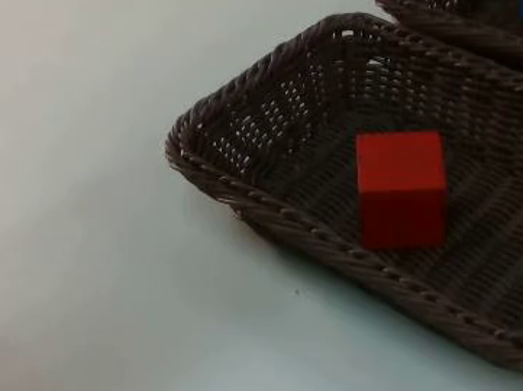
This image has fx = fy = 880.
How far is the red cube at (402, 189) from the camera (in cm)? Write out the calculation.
Actual size ≈ 6.7 cm
Edges: (400, 133), (405, 248)
Size in the image = √((405 − 400)² + (248 − 133)²) = 115 px
Depth = focal length × actual size ÷ size in the image = 880 × 6.7 ÷ 115 = 51.3 cm
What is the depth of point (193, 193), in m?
0.598
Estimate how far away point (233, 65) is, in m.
0.697
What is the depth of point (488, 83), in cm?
55.9
